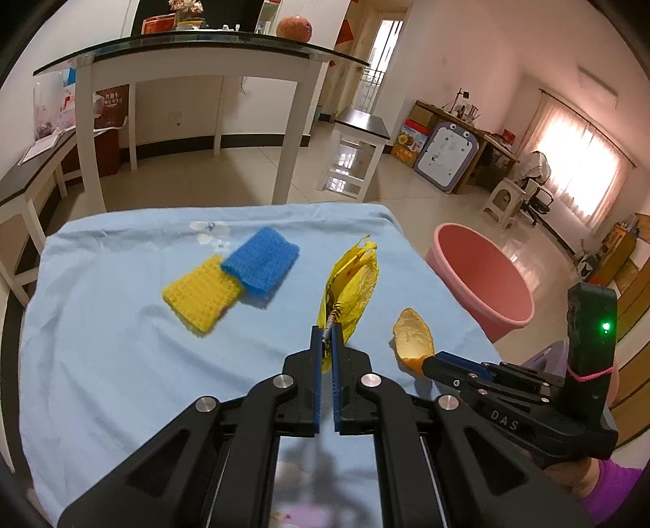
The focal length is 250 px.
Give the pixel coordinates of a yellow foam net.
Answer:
[200, 297]

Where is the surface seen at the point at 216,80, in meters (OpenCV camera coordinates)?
(-0.735, -1.261, 1.208)

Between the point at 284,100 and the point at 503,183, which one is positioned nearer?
the point at 284,100

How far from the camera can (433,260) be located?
0.341m

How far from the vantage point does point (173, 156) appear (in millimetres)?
1361

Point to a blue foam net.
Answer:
[261, 264]

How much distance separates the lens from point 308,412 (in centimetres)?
6.7

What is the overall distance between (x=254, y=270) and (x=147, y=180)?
141.9cm

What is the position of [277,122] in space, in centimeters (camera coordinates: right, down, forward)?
(-38.1, -115.8, 172.3)

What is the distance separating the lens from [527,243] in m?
2.203

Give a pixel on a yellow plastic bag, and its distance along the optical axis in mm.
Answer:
(353, 284), 149 mm

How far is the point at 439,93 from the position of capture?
225.3cm

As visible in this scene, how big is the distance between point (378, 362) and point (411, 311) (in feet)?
0.188

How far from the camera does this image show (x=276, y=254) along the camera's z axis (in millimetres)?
262

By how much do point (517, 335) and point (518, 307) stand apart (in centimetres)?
107.9

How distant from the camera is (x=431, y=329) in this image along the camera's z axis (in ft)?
0.845

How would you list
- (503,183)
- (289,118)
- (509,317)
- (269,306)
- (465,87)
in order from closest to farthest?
1. (269,306)
2. (509,317)
3. (289,118)
4. (503,183)
5. (465,87)

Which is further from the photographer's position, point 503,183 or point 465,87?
point 465,87

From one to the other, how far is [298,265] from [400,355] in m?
0.146

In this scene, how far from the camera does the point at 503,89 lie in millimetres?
2622
